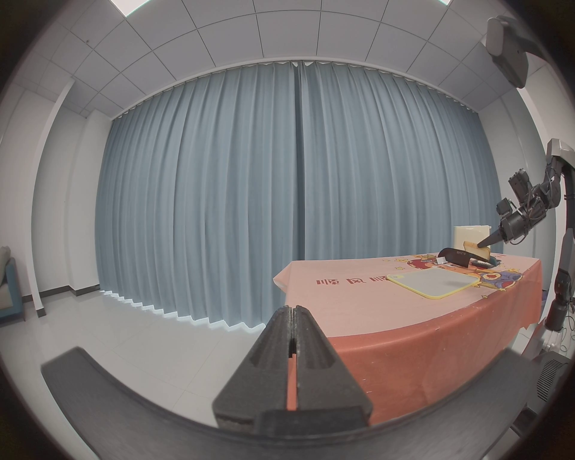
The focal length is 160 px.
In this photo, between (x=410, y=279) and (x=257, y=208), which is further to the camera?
(x=257, y=208)

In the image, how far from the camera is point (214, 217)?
4.238ft

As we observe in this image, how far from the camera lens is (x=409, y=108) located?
1136 mm

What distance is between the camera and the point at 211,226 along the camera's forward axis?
128.8 cm

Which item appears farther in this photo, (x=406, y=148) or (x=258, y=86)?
(x=258, y=86)

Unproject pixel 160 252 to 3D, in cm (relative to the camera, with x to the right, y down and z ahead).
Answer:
(-130.2, 23.7, 130.5)

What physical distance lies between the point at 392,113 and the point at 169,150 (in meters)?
2.380

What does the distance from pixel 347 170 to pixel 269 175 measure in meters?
0.655

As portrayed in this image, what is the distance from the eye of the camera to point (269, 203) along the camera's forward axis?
47.82 inches

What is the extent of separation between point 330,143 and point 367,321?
4.429ft

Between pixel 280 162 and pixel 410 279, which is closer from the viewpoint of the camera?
pixel 410 279

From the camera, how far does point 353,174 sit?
46.98 inches

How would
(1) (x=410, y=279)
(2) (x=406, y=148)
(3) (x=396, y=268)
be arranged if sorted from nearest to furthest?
1. (1) (x=410, y=279)
2. (3) (x=396, y=268)
3. (2) (x=406, y=148)

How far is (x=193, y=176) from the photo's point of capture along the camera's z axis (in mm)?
1288

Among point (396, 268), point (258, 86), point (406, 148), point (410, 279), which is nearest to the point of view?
point (410, 279)

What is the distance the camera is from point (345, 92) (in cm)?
121.7

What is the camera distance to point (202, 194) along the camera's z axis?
1280 millimetres

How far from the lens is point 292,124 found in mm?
1224

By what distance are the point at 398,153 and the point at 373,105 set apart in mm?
591

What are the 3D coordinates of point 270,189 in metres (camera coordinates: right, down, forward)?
(-0.137, -0.319, 1.213)

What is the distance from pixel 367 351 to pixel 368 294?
0.185m

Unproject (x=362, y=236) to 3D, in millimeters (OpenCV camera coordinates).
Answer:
(619, 64, 1203)

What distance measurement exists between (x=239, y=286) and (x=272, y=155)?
1.179 metres
